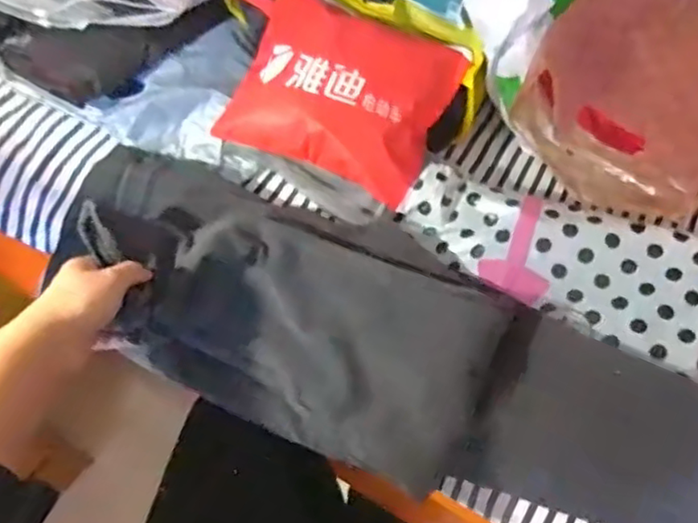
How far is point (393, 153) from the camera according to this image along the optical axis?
697 mm

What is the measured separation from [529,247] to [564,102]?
0.513 ft

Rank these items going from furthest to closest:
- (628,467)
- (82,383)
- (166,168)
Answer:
(82,383), (166,168), (628,467)

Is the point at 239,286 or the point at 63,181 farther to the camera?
the point at 63,181

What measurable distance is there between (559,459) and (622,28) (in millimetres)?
465

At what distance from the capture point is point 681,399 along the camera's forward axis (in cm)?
57.5

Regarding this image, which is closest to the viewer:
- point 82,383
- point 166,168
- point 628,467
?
point 628,467

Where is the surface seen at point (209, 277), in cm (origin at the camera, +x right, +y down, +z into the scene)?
(-13.6, 1.7, 66.0)

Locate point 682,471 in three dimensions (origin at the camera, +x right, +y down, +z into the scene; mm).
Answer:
(324, 205, 581)

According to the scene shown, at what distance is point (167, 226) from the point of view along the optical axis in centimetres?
66.2

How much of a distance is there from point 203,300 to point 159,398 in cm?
51.1

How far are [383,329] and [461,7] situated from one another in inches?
14.10

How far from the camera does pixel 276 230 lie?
67.0 cm

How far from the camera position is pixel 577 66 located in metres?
0.658

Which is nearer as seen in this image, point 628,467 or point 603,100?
point 628,467

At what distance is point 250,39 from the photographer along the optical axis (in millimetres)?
807

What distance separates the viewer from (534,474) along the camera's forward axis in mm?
620

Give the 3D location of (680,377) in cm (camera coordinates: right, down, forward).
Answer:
(31.6, 11.1, 57.3)

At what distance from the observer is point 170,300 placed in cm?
64.7

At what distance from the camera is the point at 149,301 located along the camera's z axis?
2.102 feet

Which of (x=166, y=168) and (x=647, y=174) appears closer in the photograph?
(x=647, y=174)

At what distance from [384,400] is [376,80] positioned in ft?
1.110

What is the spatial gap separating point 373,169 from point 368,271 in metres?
0.114
